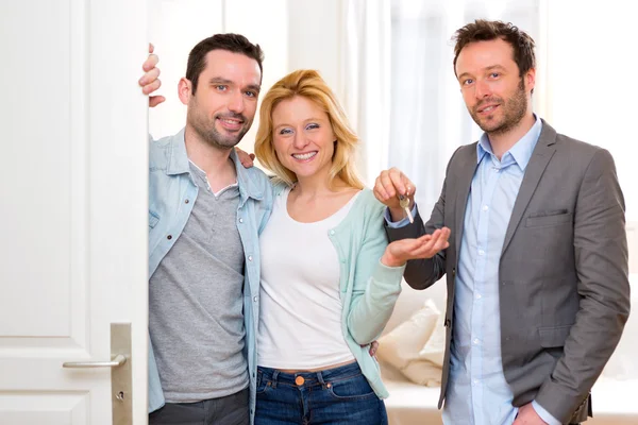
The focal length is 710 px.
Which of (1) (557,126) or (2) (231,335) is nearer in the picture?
(2) (231,335)

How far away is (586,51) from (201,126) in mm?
3205

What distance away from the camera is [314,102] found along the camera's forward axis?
6.89 ft

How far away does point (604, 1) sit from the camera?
4.35 metres

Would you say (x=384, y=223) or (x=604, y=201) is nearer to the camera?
(x=604, y=201)

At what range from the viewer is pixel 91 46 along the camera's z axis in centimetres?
166

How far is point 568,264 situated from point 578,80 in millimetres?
3077

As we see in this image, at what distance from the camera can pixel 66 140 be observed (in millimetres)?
1684

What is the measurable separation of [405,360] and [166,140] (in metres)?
1.91

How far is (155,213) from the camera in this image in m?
1.85

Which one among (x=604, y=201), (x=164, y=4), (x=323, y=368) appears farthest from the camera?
(x=164, y=4)

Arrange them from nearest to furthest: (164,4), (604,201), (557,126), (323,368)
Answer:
(604,201) < (323,368) < (164,4) < (557,126)

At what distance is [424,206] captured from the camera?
4621mm

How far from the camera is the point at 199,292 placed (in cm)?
183

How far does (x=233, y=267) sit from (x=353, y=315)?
0.35 metres

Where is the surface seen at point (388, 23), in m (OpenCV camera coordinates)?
(0.44, -1.19, 4.47)

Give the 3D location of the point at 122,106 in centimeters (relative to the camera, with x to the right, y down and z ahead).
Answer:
(-46, -25, 167)

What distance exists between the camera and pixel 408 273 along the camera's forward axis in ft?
6.32

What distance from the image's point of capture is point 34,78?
5.52 feet

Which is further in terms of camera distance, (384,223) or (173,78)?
(173,78)

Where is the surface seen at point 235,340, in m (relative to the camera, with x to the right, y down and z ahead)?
(-0.22, 0.34, 1.88)

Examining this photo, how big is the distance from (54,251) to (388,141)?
3.11 meters

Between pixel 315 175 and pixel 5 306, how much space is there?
914 mm
